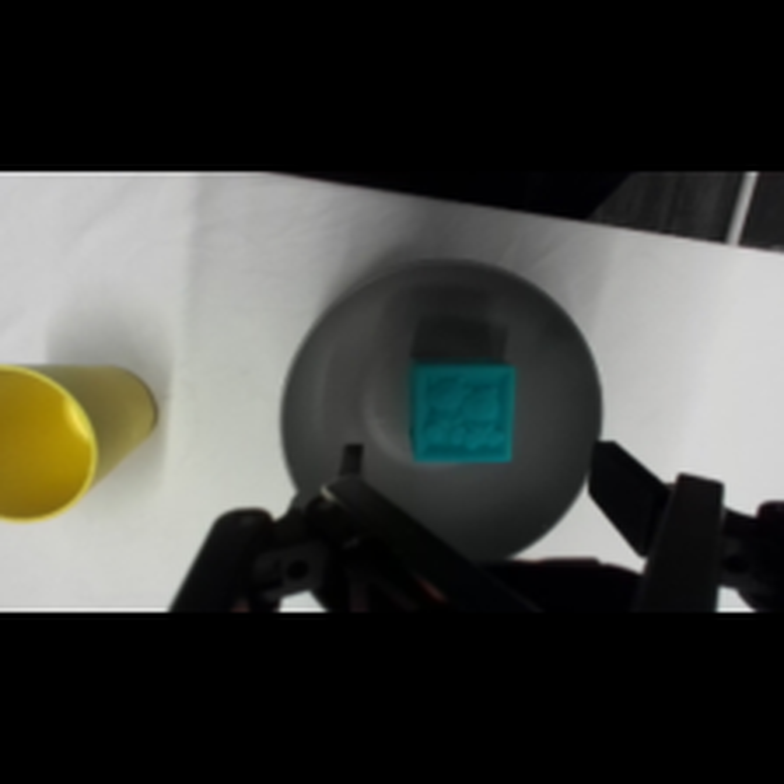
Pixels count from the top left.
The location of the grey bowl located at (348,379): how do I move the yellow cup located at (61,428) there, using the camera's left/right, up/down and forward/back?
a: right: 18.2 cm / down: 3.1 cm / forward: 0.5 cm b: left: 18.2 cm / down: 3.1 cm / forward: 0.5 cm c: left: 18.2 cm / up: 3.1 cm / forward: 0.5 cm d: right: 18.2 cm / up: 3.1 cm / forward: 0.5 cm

d

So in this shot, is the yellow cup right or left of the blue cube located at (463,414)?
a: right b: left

b

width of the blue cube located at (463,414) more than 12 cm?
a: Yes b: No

b

